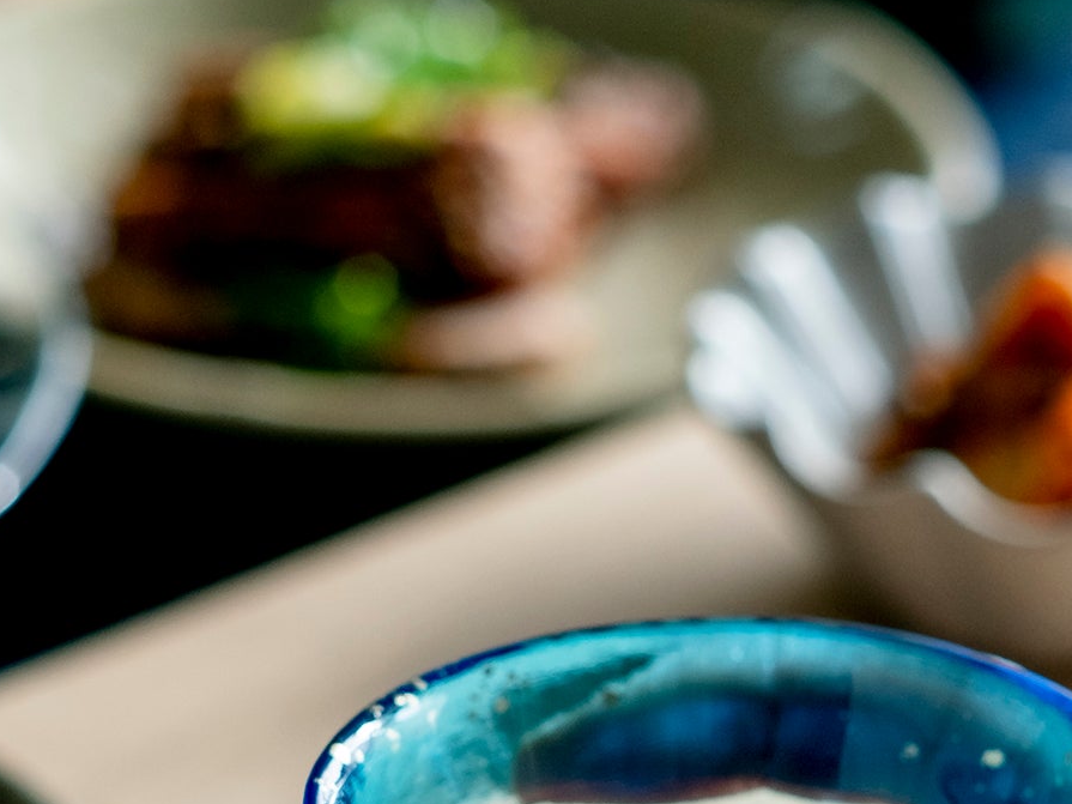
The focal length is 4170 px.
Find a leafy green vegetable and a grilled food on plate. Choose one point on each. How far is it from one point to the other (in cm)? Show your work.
Leafy green vegetable: pixel (388, 71), depth ~ 64.8 cm
Grilled food on plate: pixel (392, 191), depth ~ 62.3 cm
Gap across the image ~ 2.4 cm
Depth gap = 64.8 - 62.3 = 2.5 cm
Total distance = sqrt(gap across the image**2 + depth gap**2) = sqrt(2.4**2 + 2.5**2) = 3.5 cm
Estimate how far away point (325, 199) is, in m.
0.619
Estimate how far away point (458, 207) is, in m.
0.614
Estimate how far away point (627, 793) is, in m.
0.366
